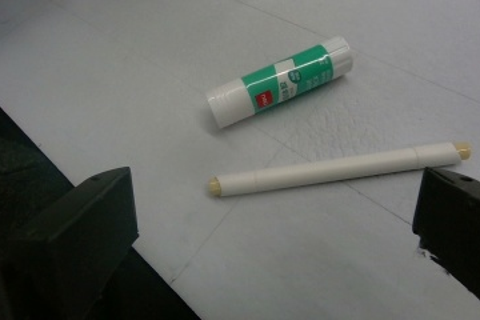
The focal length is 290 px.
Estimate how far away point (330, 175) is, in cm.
16.9
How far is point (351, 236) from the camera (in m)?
0.160
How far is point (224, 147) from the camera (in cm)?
19.7
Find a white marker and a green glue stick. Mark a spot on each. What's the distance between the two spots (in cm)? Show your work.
White marker: pixel (338, 172), depth ≈ 16.8 cm
Green glue stick: pixel (279, 80), depth ≈ 18.3 cm
Offset across the image ≈ 6.6 cm
Depth offset = 18.3 - 16.8 = 1.5 cm
Distance = √(offset across the image² + depth offset²) = √(6.6² + 1.5²) = 6.8 cm
